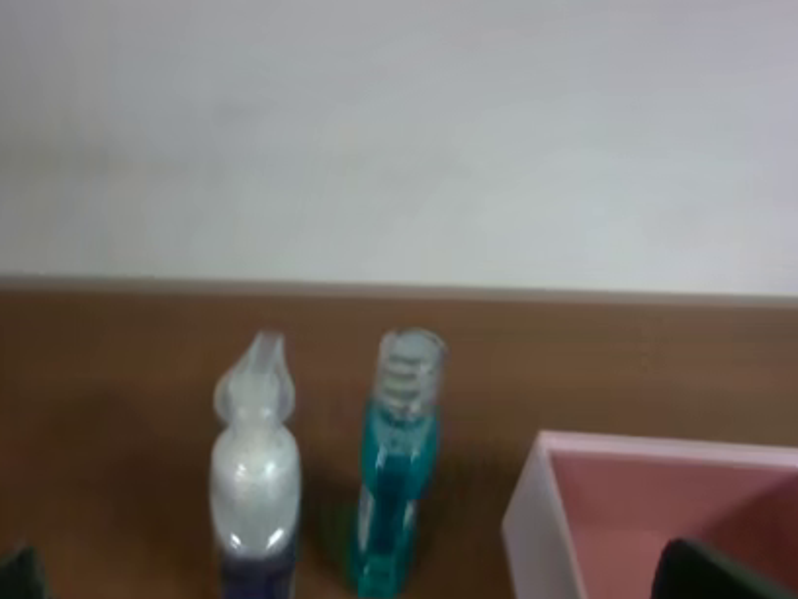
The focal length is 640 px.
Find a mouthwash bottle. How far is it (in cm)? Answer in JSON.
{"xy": [399, 435], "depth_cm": 31.9}
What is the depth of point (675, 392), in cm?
57.9
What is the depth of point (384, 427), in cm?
32.1
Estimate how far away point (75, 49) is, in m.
0.498
